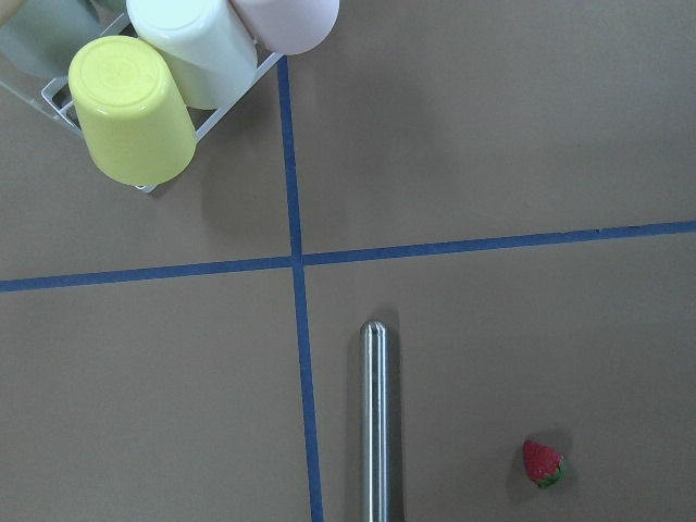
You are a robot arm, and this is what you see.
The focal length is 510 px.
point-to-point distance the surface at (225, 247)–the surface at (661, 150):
39.8 centimetres
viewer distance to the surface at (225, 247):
44.7 centimetres
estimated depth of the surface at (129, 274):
44.5 centimetres
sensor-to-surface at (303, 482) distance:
42.5 centimetres
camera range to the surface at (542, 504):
42.1 centimetres
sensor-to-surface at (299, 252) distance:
44.5 centimetres
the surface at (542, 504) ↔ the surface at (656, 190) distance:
28.9 centimetres
